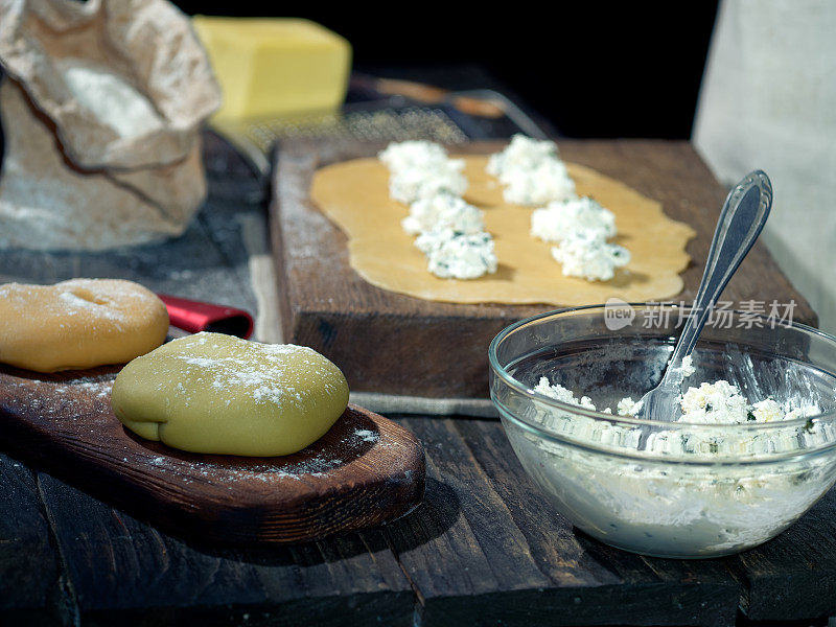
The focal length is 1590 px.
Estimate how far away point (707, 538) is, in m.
0.673
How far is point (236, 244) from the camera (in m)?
1.004
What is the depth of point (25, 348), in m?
0.738
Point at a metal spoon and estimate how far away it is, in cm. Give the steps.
Position in the image: (714, 283)
Edges: (651, 419), (762, 172)
Size in pixels = √((762 − 651)² + (419 − 172)²) = 271 px
True size ≈ 12.8 cm
Depth = focal length × true size ÷ size in pixels = 1590 × 12.8 ÷ 271 = 75.1 cm
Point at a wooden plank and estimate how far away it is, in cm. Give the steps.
Position in the image: (463, 328)
Edges: (283, 303), (760, 245)
Size in pixels = √((760 − 283)² + (303 − 245)²) = 481 px
True size ≈ 25.0 cm
Depth = focal length × true size ÷ size in pixels = 1590 × 25.0 ÷ 481 = 82.6 cm
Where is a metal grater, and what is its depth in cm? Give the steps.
Position in the image: (343, 129)
Edges: (226, 137), (454, 122)
Size in pixels = √((454 − 226)² + (137 − 122)²) = 228 px
True size ≈ 17.0 cm
Depth = focal length × true size ÷ size in pixels = 1590 × 17.0 ÷ 228 = 118.6 cm
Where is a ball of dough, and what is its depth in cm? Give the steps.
Position in the image: (230, 395)
Edges: (113, 393), (347, 397)
Size in pixels = √((347 − 113)² + (397 − 393)²) = 234 px
True size ≈ 10.2 cm
Depth = focal length × true size ÷ size in pixels = 1590 × 10.2 ÷ 234 = 69.3 cm
